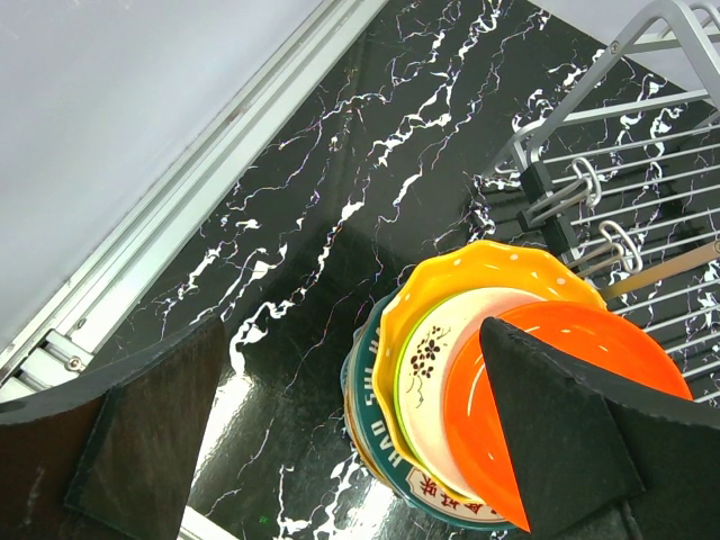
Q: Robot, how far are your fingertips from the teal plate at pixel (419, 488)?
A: That's about 8.4 inches.
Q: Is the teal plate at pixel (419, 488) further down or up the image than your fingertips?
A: The teal plate at pixel (419, 488) is further down in the image.
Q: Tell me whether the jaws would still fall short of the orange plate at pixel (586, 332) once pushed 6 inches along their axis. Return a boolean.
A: False
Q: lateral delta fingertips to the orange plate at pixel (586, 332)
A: Close to 6.0 inches right.
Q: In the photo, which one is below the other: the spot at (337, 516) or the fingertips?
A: In the photo, the spot at (337, 516) is below the fingertips.
